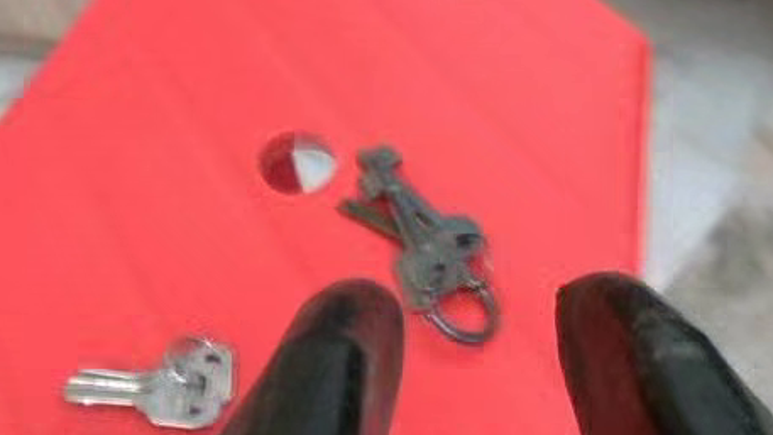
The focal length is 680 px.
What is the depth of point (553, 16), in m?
0.305
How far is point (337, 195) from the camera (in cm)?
24.7
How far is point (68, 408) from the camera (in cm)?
20.6
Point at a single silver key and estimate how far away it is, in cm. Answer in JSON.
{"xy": [156, 385], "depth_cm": 20.5}
